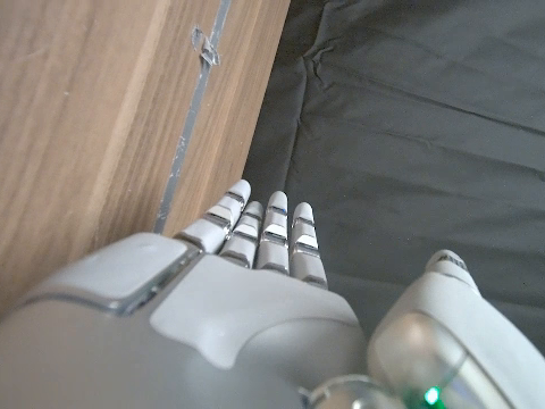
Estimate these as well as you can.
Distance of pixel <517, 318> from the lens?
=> Depth: 0.464 meters.
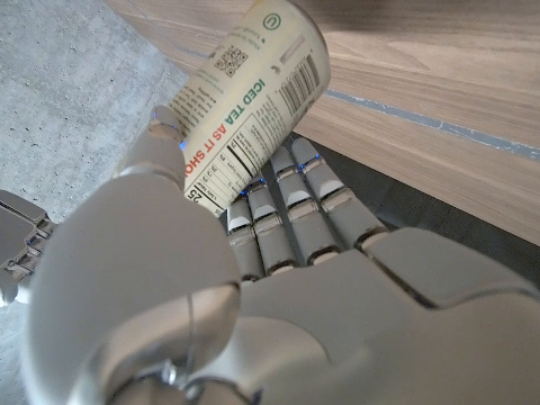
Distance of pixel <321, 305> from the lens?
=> Depth: 0.064 meters.
